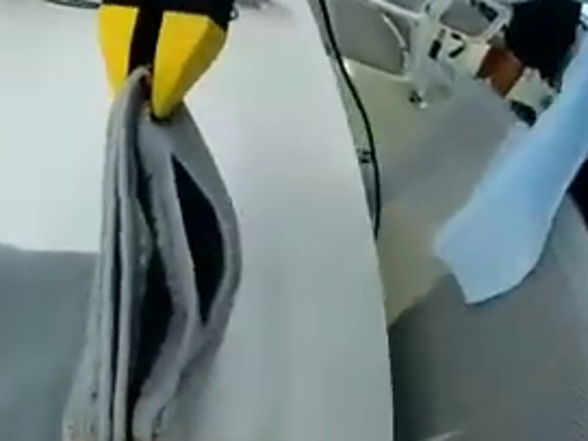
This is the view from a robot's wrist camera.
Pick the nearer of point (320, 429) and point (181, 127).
Point (181, 127)
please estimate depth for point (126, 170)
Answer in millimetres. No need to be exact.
143 mm
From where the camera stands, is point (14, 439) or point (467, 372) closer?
Point (14, 439)
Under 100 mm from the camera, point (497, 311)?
No
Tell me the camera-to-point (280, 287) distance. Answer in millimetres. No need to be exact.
374 mm
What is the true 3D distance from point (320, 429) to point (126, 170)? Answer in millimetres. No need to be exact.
246 mm
